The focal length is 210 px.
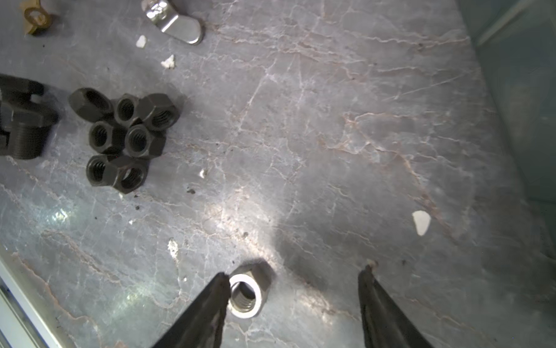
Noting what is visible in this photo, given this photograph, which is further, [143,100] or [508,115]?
[143,100]

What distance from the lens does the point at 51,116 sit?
0.17 metres

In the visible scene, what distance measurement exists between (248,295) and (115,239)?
0.361 feet

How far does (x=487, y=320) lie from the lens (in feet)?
0.34

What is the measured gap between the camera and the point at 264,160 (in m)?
0.13

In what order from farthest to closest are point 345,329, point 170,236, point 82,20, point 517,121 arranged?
point 82,20 > point 170,236 > point 345,329 > point 517,121

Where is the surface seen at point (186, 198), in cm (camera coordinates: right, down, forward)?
(-6.3, 1.5, 14.8)

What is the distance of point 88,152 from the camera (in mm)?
171

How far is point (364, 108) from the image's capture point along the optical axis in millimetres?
120

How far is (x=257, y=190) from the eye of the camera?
0.14m

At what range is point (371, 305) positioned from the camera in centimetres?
8.3

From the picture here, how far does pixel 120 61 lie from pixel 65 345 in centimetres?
20.9

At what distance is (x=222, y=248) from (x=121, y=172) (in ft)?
0.26

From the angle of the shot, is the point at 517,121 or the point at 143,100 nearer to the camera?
the point at 517,121

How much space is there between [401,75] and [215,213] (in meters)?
0.14

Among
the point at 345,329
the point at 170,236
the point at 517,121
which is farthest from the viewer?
the point at 170,236

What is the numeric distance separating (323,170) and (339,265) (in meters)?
0.05

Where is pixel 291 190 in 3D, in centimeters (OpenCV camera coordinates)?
(0.9, 1.0, 13.0)

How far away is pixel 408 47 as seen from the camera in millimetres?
114

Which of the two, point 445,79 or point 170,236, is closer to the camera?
point 445,79

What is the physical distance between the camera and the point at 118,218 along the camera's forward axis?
0.534 ft

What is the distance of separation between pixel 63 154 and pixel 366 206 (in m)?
0.24

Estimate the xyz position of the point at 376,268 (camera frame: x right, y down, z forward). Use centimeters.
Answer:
(5.6, 5.0, 11.7)
